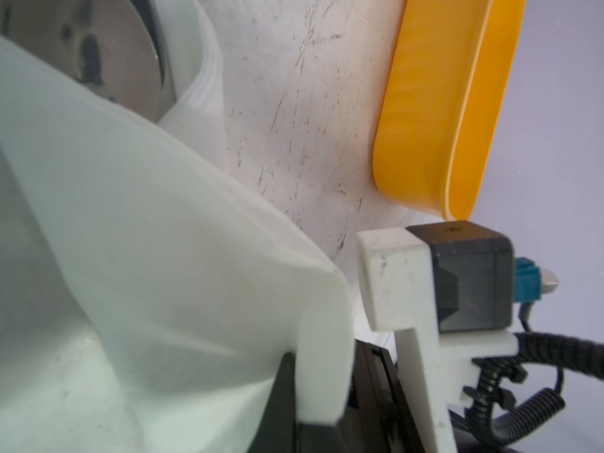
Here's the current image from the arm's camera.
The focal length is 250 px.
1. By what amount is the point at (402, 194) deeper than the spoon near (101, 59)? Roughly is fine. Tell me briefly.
Approximately 13 centimeters.
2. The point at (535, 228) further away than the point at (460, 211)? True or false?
true
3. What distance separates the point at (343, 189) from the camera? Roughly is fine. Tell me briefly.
The camera is 20 centimeters from the point at (343, 189).
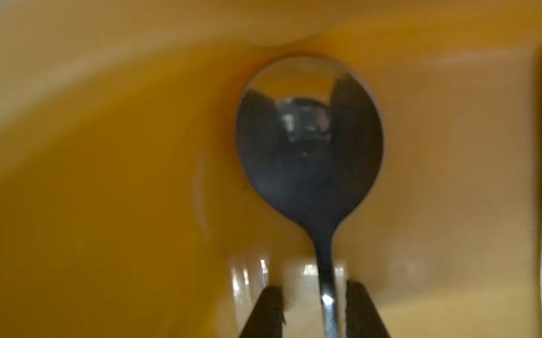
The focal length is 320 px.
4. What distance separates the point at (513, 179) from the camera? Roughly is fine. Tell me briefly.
The camera is 8 centimeters from the point at (513, 179).
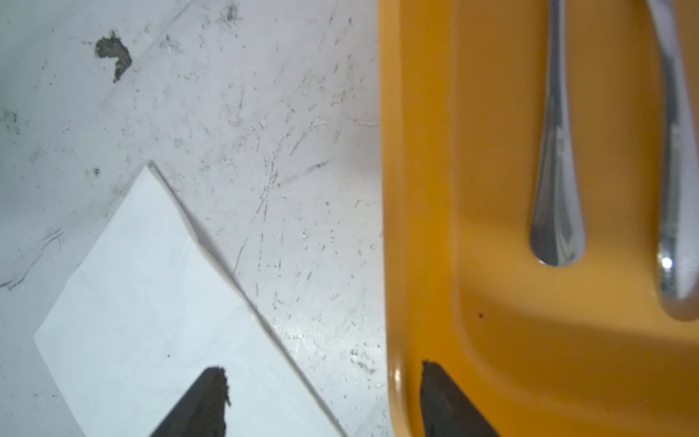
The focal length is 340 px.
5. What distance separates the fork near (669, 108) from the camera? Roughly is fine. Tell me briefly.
The camera is 12 centimeters from the fork near (669, 108).
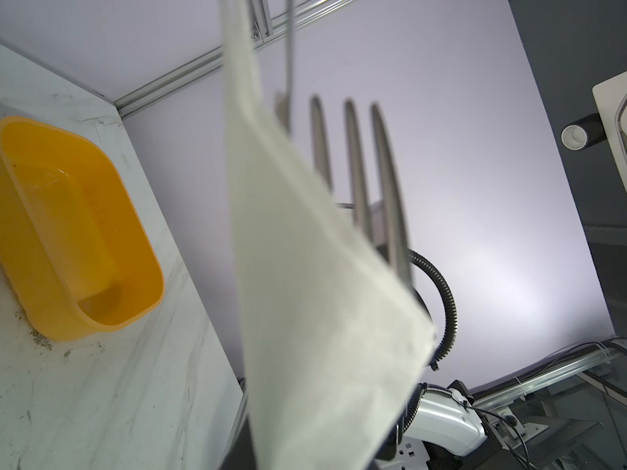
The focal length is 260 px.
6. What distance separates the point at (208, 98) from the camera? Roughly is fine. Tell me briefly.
The camera is 65 centimeters from the point at (208, 98).
